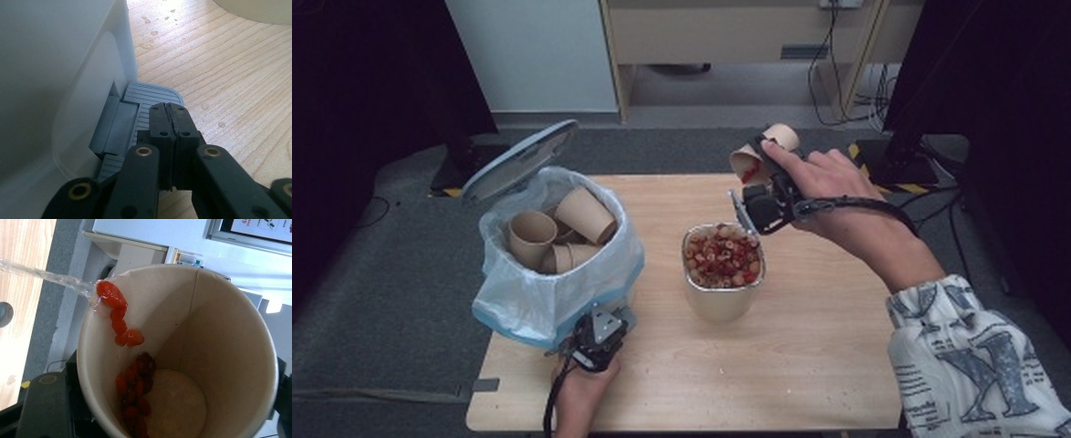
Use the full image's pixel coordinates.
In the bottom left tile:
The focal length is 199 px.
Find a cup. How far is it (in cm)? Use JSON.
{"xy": [221, 332], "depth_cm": 10.2}
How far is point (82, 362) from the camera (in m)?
0.070
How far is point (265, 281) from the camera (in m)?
1.537
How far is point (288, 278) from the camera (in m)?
1.382
